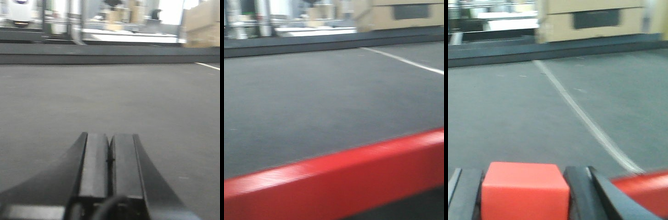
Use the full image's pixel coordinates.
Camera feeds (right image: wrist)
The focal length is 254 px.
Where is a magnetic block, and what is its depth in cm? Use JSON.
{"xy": [525, 205], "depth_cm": 9.1}
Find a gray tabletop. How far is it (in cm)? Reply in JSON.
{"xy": [485, 113], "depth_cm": 75.4}
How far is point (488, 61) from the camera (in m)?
1.098
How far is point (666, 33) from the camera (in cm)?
121.1
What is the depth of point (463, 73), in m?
1.052
